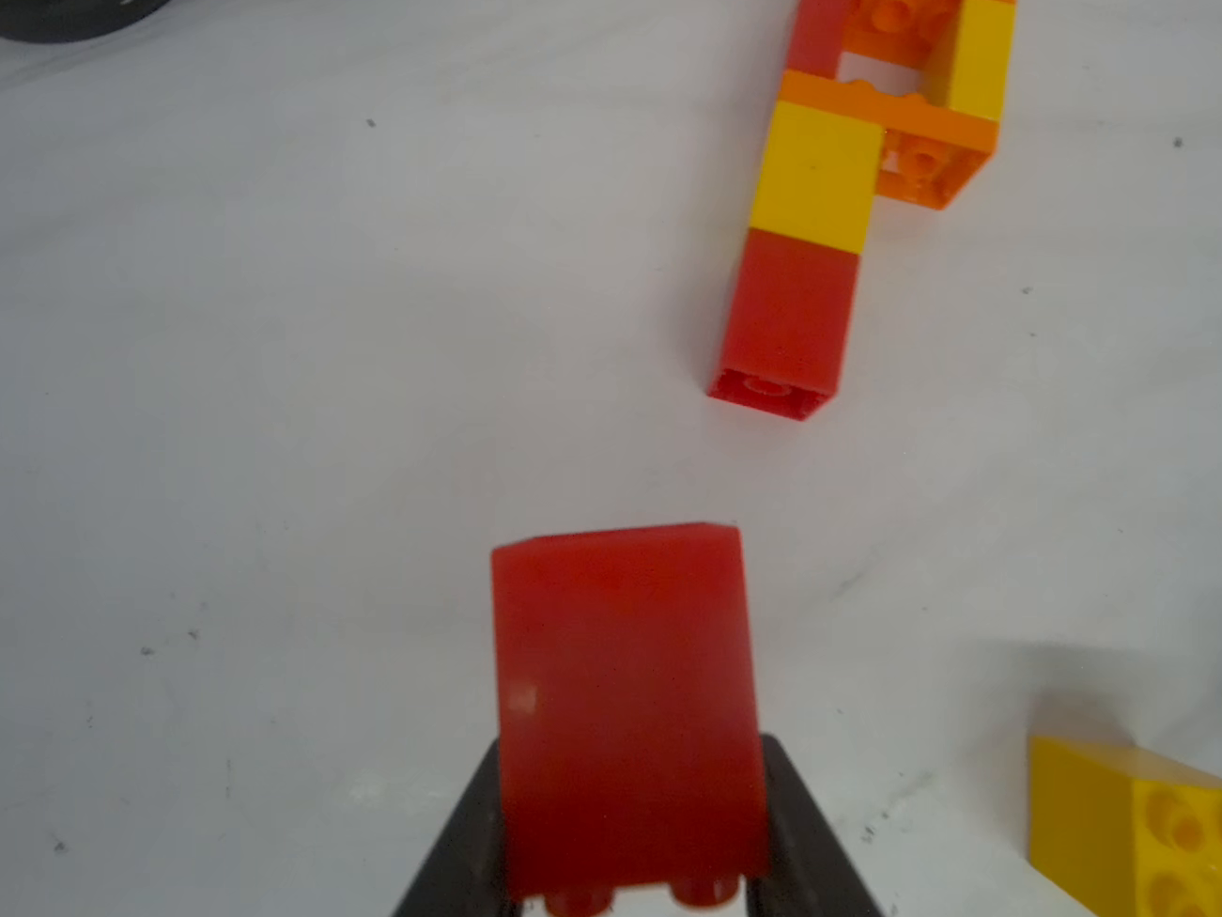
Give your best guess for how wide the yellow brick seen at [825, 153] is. 1.3 inches.
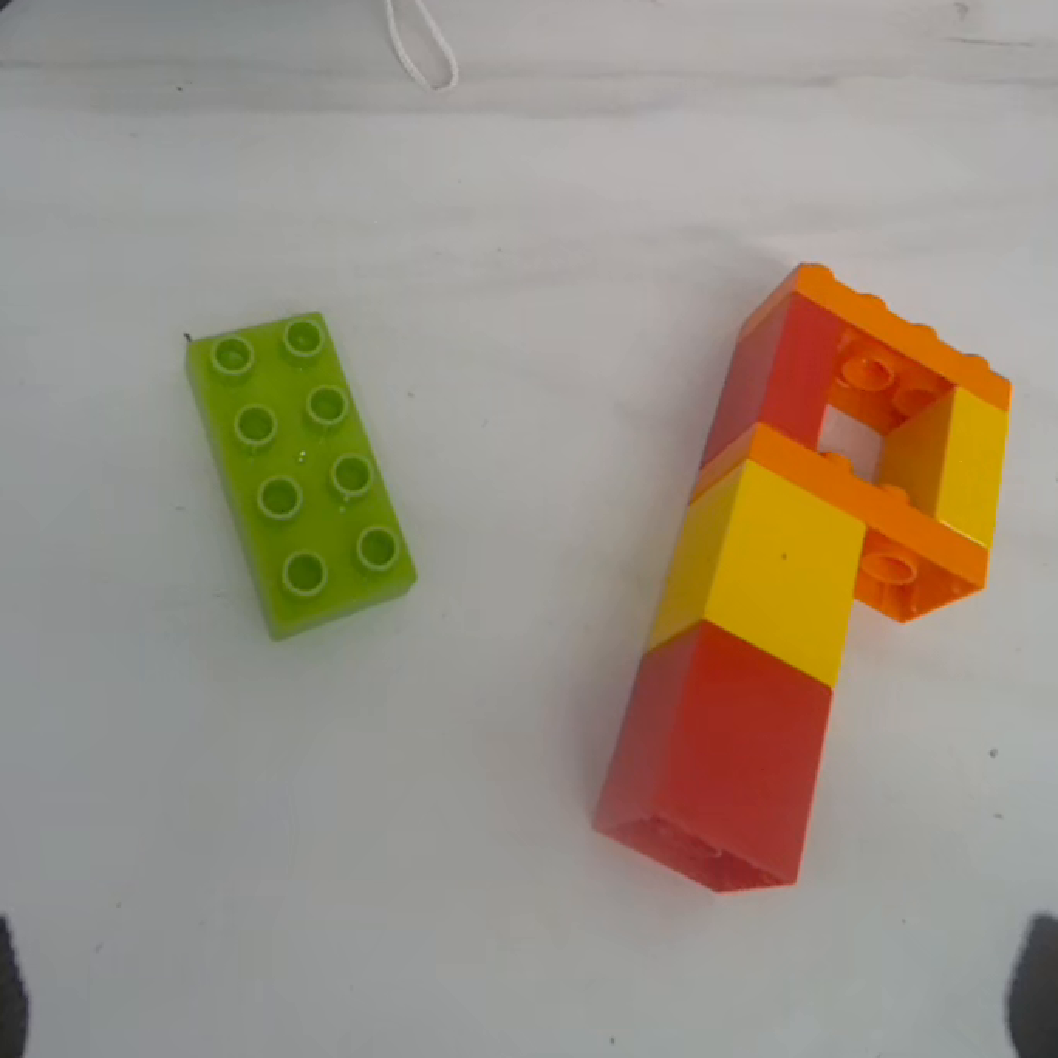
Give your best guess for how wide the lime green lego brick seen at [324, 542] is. 1.2 inches.
